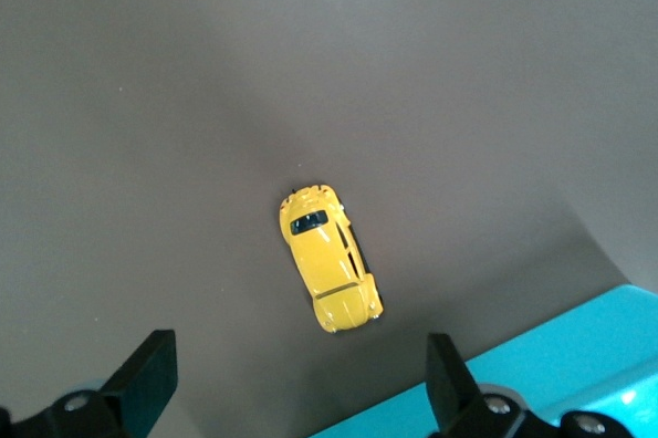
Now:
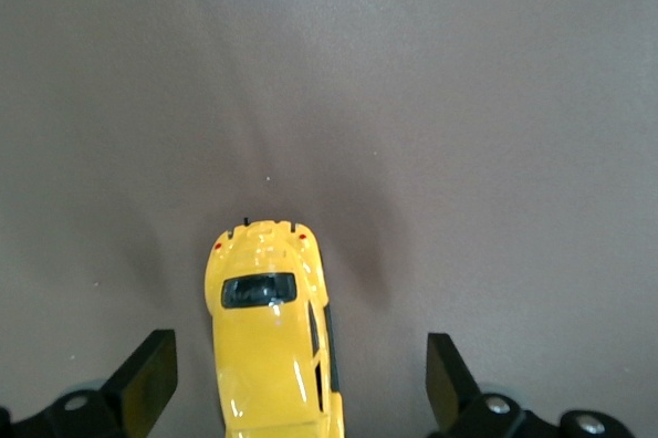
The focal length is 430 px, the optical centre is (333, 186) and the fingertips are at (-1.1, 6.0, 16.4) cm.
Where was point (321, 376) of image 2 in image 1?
[353, 259]
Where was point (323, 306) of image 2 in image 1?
[347, 225]
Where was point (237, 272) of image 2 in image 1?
[295, 217]
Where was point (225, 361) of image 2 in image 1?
[301, 261]
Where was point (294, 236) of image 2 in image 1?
[321, 191]
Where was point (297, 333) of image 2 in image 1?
[333, 239]
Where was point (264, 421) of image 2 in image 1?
[329, 287]
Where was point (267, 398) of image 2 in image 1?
[327, 275]
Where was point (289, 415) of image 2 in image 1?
[341, 282]
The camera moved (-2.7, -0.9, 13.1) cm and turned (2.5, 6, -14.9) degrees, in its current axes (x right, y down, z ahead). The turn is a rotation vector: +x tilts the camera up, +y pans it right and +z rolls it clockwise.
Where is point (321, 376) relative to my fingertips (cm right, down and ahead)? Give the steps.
In image 1: (353, 259)
Lens distortion: small
With the camera's turn undone = (353, 259) rotated by (-2.5, -6, 14.9) degrees = (286, 275)
Shift in y = 275 - 376 = -101 px
Pixels from centre = 275 - 186 = 89 px
Depth = (focal length × move down - pixels from centre × move ahead) / shift = (430 × (-0.9) - 89 × 13.1) / (-101) = (-387 - 1165.9) / (-101) = -1552.9 / (-101) = 15.4 cm
Right of the camera = (x - centre x) × depth / focal length = (321 - 333) × 15.4 / 430 = -0.4 cm
Down from the camera = (y - centre y) × depth / focal length = (376 - 186) × 15.4 / 430 = 6.8 cm
From the fingertips = (right, down, depth) - fingertips = (-0.4, 6.8, 15.4) - (-1.1, 6.0, 16.4) = (0.7, 0.8, -1.0) cm
If I closed now, would that point be between the fingertips? yes
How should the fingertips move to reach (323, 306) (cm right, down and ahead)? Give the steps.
In image 1: (347, 225)
Lens distortion: small
With the camera's turn undone = (347, 225) rotated by (-2.5, -6, 14.9) degrees = (289, 240)
Shift in y = 240 - 306 = -66 px
Pixels from centre = 240 - 186 = 54 px
Depth = (focal length × move down - pixels from centre × move ahead) / shift = (430 × (-0.9) - 54 × 13.1) / (-66) = (-387 - 707.4) / (-66) = -1094.4 / (-66) = 16.6 cm
Right of the camera = (x - centre x) × depth / focal length = (323 - 333) × 16.6 / 430 = -0.4 cm
Down from the camera = (y - centre y) × depth / focal length = (306 - 186) × 16.6 / 430 = 4.6 cm
From the fingertips = (right, down, depth) - fingertips = (-0.4, 4.6, 16.6) - (-1.1, 6.0, 16.4) = (0.7, -1.4, 0.2) cm
If I closed now, would that point be between the fingertips? maybe
